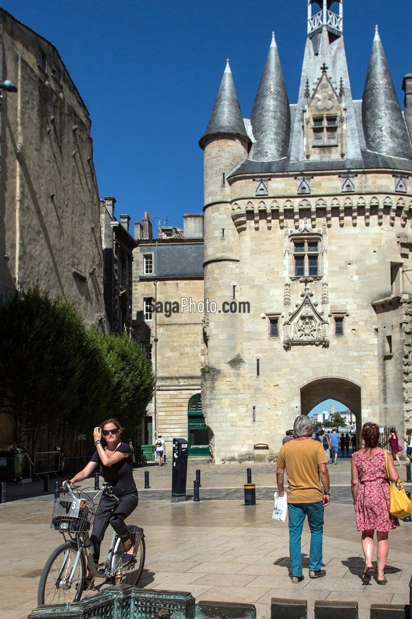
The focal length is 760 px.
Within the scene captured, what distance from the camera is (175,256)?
49.0 m

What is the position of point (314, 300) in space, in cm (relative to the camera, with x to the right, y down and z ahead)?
(473, -41, 3333)

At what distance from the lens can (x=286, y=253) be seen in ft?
111

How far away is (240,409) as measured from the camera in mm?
32875

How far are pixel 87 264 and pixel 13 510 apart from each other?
20.0 meters

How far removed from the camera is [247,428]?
107ft

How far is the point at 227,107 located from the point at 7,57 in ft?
42.2

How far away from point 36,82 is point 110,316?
50.7 feet

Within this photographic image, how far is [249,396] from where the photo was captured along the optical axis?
32.9m

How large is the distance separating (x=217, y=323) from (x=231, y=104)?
34.7ft

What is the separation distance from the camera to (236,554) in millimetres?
9014

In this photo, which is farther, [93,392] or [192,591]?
[93,392]

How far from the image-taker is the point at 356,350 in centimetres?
3282

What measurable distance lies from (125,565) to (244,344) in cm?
2691

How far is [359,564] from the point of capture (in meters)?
8.39

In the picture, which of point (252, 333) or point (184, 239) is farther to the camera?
point (184, 239)

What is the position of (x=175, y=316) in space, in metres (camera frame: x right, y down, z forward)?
(-1.86, 0.42, 46.74)

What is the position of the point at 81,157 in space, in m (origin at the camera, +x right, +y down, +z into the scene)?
(-5.47, -6.70, 33.33)

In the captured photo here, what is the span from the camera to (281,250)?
112ft

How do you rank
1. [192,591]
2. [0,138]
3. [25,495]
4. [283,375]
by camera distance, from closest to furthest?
[192,591], [25,495], [0,138], [283,375]

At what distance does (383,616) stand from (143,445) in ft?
120

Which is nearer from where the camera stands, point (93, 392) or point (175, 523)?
point (175, 523)

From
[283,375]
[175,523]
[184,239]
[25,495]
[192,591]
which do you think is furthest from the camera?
[184,239]
